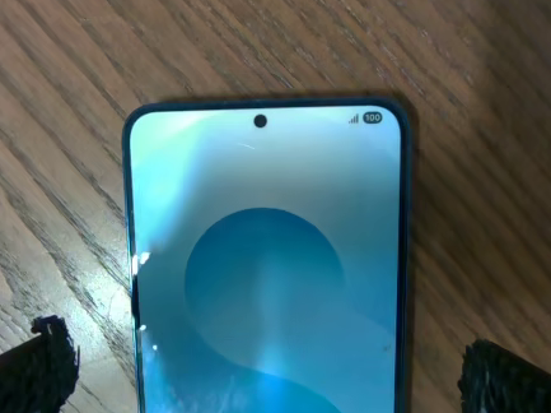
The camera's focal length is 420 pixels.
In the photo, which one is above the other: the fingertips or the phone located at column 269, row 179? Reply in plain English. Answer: The phone located at column 269, row 179 appears above the fingertips in the photo.
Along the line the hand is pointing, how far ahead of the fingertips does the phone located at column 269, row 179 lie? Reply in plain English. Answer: The phone is 0.033 m ahead.
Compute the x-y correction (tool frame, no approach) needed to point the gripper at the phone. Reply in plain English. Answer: Translate 0.001 m right and 0.032 m up.
